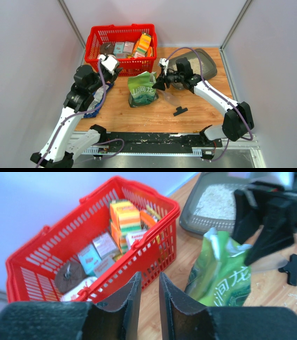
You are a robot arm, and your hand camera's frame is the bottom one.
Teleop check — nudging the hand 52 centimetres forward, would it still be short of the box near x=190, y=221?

no

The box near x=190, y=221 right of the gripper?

yes

